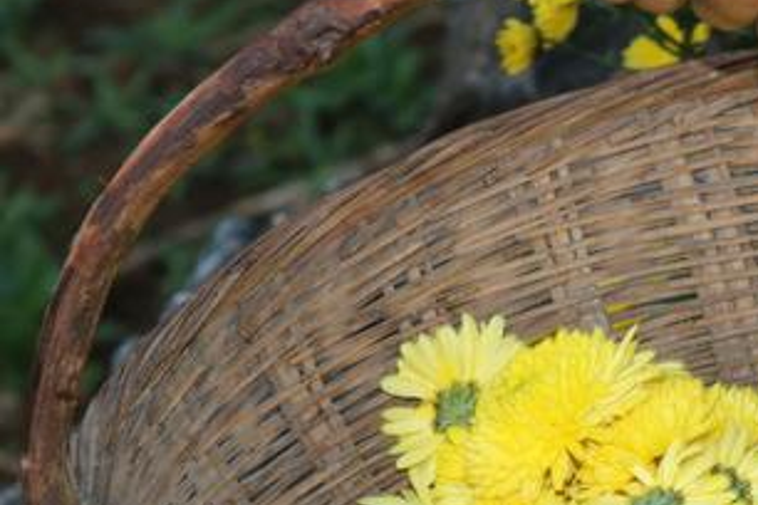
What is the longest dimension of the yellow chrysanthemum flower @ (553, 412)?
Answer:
About 0.067 m, I think.
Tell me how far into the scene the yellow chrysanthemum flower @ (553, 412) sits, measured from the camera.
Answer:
Close to 0.978 m.
